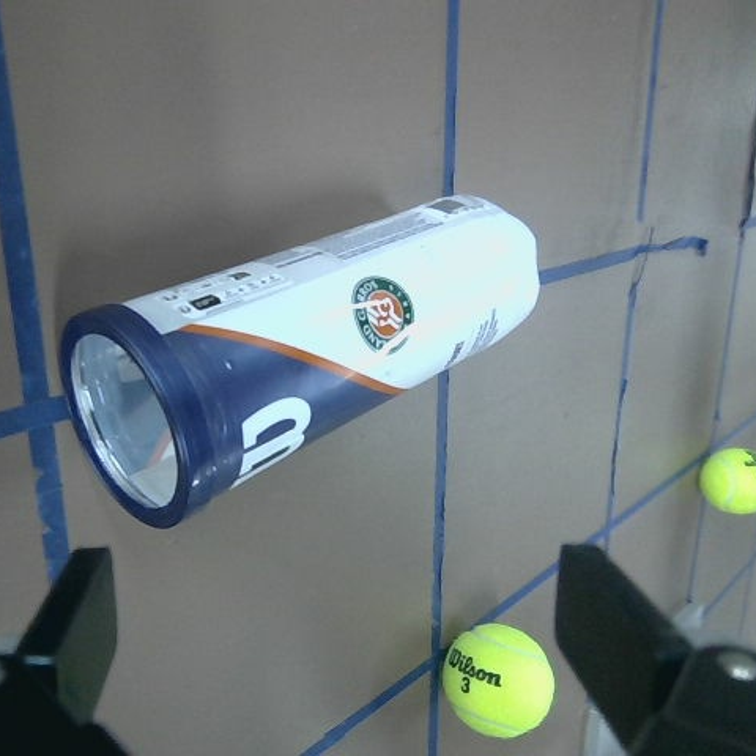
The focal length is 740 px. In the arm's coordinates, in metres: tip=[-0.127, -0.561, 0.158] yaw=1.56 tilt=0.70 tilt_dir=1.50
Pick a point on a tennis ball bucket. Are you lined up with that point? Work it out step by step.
Tennis ball bucket: at (197, 381)
Going straight down, the gripper lands at: (77, 416)
Gap right in the image ≈ 0.014 m
Gap up in the image ≈ 0.021 m
Image right, in the arm's axes = (cos(yaw), sin(yaw)) = (cos(1.56), sin(1.56)) = (0.011, 1.000)
Image up, in the arm's axes = (-sin(yaw), cos(yaw)) = (-1.000, 0.011)
Move = gap right × image right + gap up × image up = 0.014 × (0.011, 1.000) + 0.021 × (-1.000, 0.011) = (-0.021, 0.014) m
New position = tip + move = (-0.127, -0.561) + (-0.021, 0.014) = (-0.148, -0.547) m
Distance to move = √((-0.021)² + 0.014²) = 0.025 m
Lined up (within 0.02 m)? 0.025 ≥ 0.02, so no
